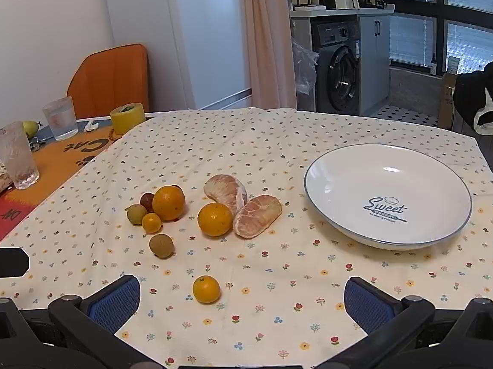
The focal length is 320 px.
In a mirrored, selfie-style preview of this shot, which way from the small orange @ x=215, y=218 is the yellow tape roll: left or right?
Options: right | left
right
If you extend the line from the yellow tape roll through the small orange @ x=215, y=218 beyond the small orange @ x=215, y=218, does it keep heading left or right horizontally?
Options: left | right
right
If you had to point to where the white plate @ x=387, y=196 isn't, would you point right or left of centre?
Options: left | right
left
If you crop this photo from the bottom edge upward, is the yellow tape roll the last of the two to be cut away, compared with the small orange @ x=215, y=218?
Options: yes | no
yes
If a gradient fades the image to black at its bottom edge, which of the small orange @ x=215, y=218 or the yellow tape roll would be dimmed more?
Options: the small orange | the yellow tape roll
the small orange
